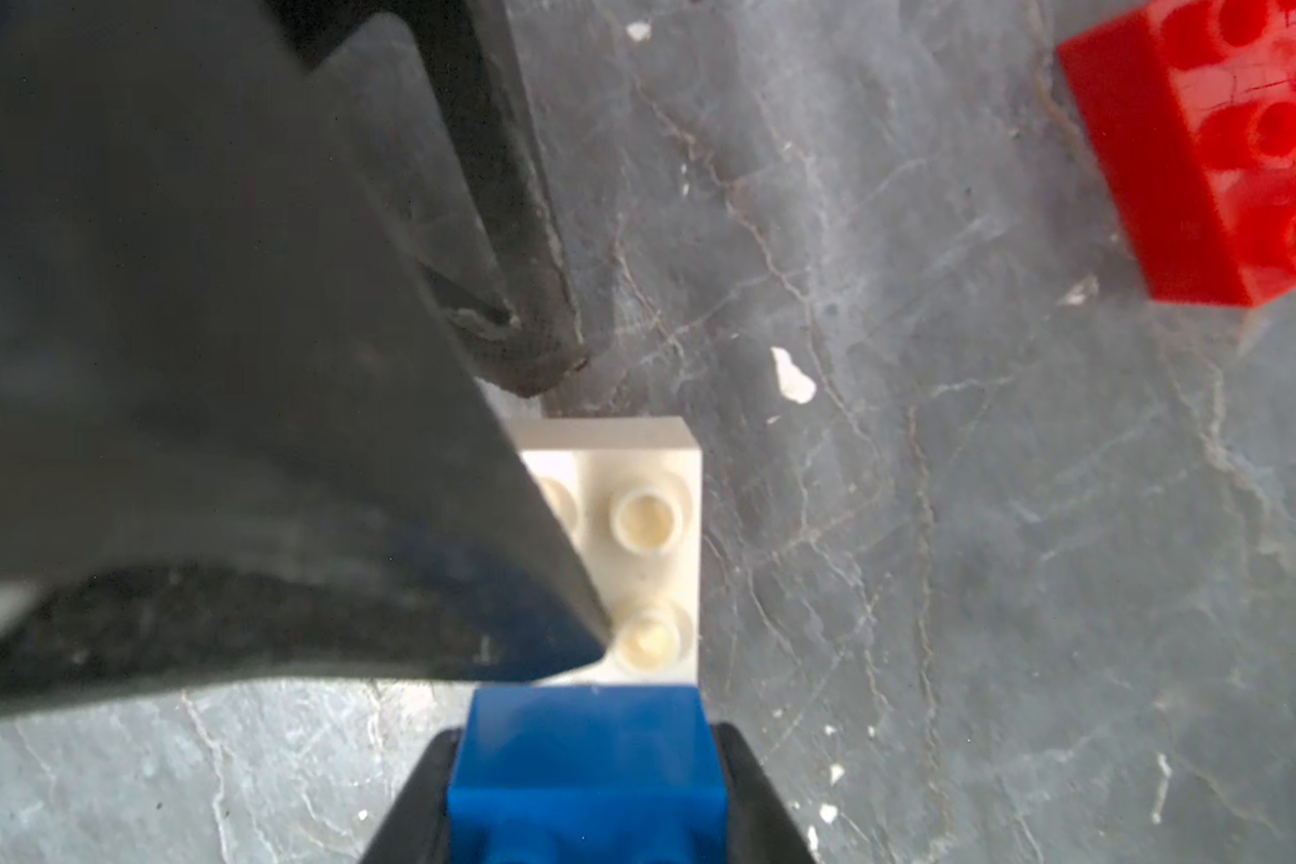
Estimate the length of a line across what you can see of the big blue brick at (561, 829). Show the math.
Actual span ≈ 3.1 cm
Edge pixels: (451, 829), (724, 829)
Span in pixels = 724 - 451 = 273 px
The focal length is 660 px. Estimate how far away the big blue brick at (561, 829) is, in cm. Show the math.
Depth = focal length * actual span / span in pixels = 660 * 3.1 / 273 = 7.5 cm
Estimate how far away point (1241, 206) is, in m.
0.102
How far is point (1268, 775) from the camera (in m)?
0.138
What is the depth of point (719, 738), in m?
0.088
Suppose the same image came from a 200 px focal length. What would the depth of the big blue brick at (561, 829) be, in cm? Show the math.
Depth = focal length * actual span / span in pixels = 200 * 3.1 / 273 = 2.3 cm
